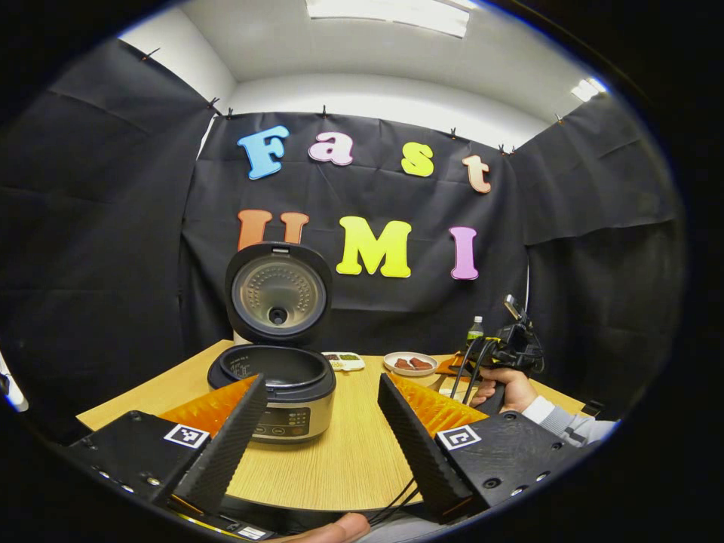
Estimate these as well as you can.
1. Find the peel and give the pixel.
No peel visible.
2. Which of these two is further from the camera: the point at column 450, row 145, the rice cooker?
The point at column 450, row 145.
